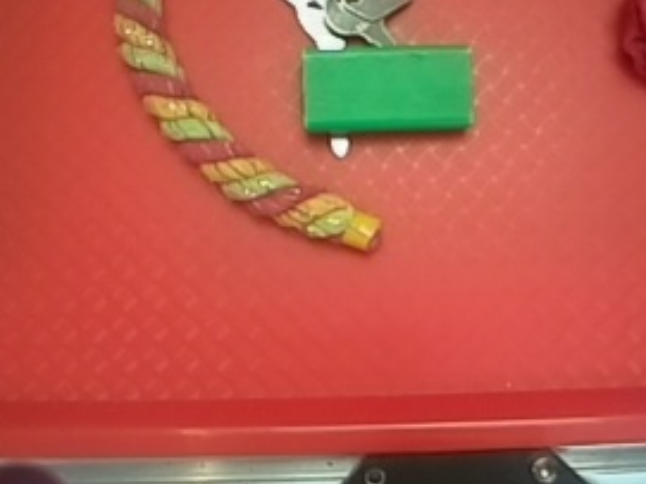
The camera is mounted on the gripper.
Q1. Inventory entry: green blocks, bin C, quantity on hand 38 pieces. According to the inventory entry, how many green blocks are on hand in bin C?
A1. There are 38 pieces on hand.

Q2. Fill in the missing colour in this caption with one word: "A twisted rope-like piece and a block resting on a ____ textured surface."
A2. Red

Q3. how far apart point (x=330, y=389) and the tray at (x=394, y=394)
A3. 24 millimetres.

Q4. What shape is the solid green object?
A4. A rectangular block

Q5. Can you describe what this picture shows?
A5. A red textured tray holds a curved, multicoloured twisted piece, a green block lying over a silvery metal object, and what looks like keys at the top edge.

